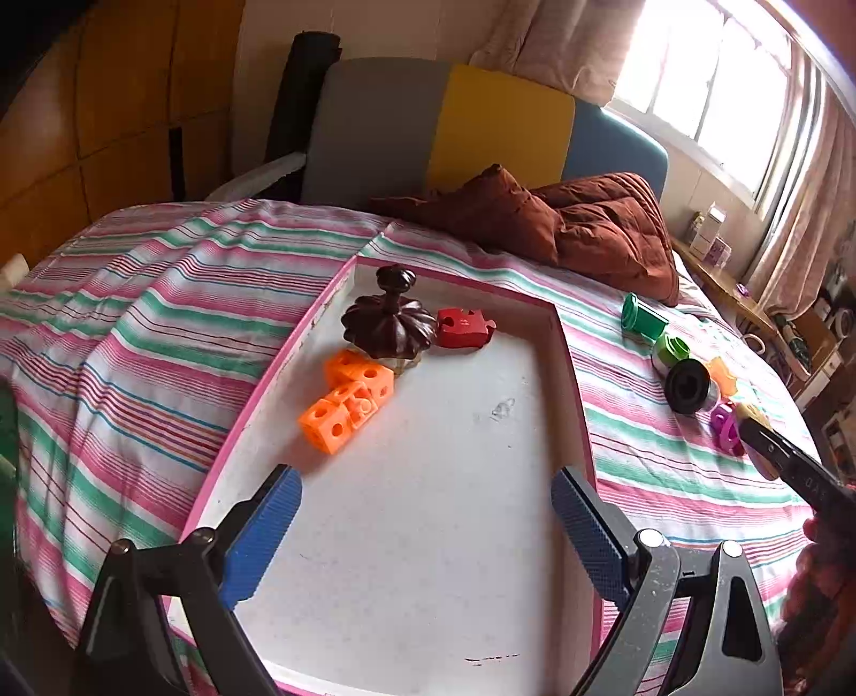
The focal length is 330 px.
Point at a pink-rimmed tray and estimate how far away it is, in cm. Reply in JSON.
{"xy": [499, 482], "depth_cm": 18.2}
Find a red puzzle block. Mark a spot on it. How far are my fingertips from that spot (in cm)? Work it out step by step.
Where the fingertips would meet: at (424, 459), depth ≈ 13.1 cm
Red puzzle block: at (464, 328), depth ≈ 25.0 cm
Ahead = object depth - fingertip depth = 25.0 - 13.1 = 11.9 cm
Right of the fingertips ≈ 3.1 cm
Down from the fingertips ≈ -7.0 cm
Straight-line distance = sqrt(ahead^2 + right^2 + down^2) = sqrt(11.9^2 + 3.1^2 + (-7.0)^2) = 14.1 cm
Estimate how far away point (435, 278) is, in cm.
28.2
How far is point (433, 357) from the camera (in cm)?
24.4
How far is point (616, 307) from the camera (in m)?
0.391
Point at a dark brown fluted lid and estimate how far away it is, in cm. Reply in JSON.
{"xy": [389, 322], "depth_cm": 20.6}
